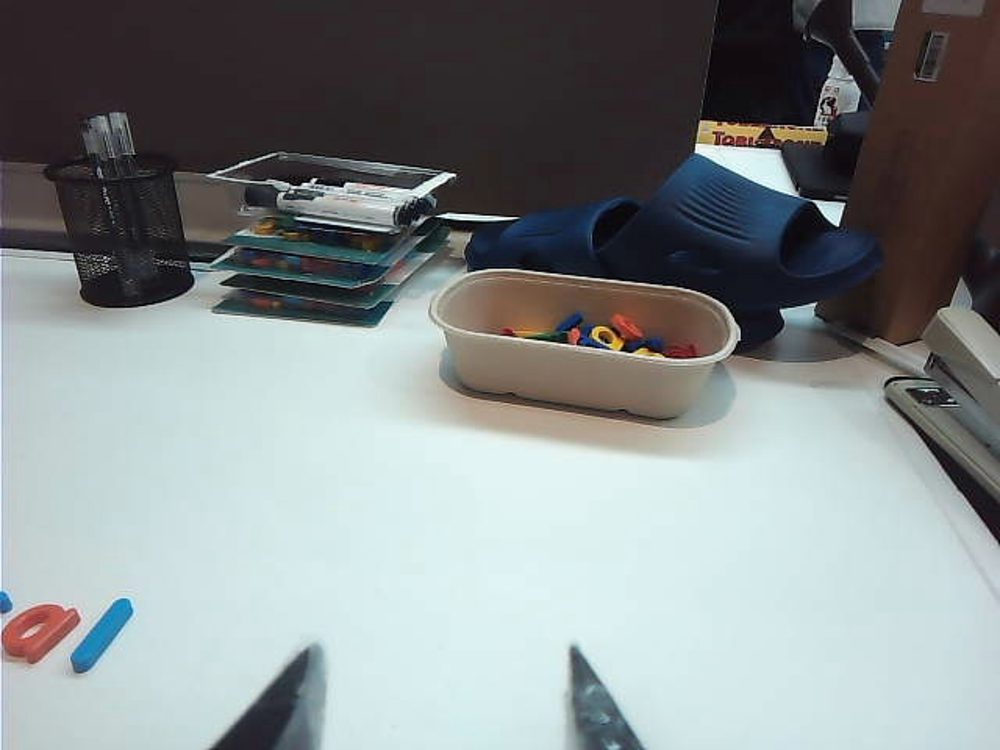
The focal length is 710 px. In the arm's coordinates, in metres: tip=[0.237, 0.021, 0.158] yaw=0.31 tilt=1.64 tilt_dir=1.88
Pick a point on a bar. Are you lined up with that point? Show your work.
Bar: pixel (102, 633)
Where the gripper would land if lowered straight down: below the image
Offset right in the image ≈ -0.146 m
Offset up in the image ≈ 0.128 m
Image right, in the arm's axes = (cos(yaw), sin(yaw)) = (cos(0.31), sin(0.31)) = (0.952, 0.305)
Image up, in the arm's axes = (-sin(yaw), cos(yaw)) = (-0.305, 0.952)
Move = offset right × image right + offset up × image up = -0.146 × (0.952, 0.305) + 0.128 × (-0.305, 0.952) = (-0.178, 0.077) m
New position = tip + move = (0.237, 0.021) + (-0.178, 0.077) = (0.059, 0.098) m
Distance to move = √((-0.178)² + 0.077²) = 0.194 m
Lined up (within 0.02 m)? 0.194 ≥ 0.02, so no
